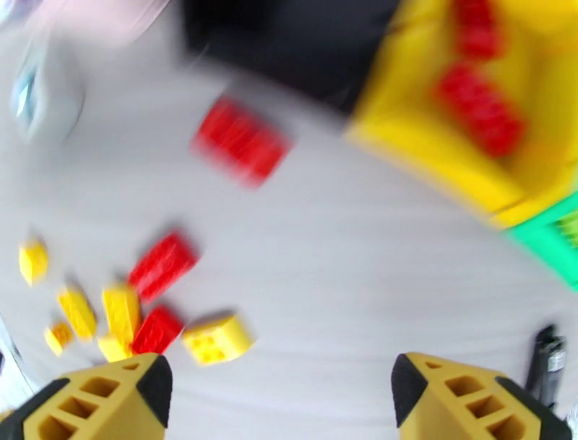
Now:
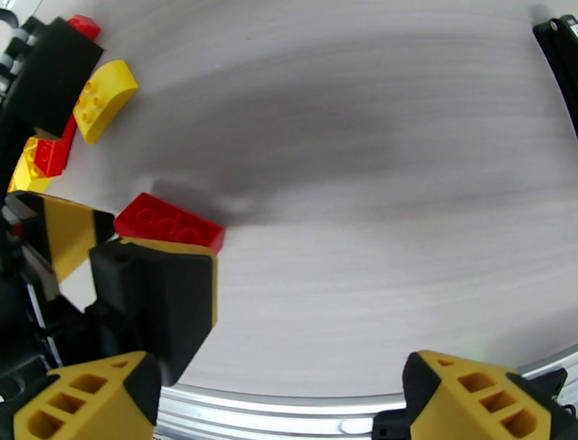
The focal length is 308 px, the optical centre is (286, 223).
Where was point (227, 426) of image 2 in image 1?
out of view
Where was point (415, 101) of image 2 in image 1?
hidden
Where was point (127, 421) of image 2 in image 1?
on the gripper
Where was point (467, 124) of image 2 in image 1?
hidden
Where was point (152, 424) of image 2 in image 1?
on the gripper
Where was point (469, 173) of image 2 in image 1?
hidden
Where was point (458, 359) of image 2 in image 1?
on the gripper
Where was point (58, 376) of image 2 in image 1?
on the gripper
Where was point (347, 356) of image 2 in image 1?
out of view
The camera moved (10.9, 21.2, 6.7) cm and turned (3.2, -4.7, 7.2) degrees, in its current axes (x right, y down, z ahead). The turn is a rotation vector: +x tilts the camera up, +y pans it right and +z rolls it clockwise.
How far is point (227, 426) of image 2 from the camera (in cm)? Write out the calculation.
Same point in image 1: out of view, so can't triangulate
Depth ≈ 23.6 cm
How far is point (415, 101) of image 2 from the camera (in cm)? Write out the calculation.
Same point in image 1: hidden, so can't triangulate
Depth ≈ 14.3 cm
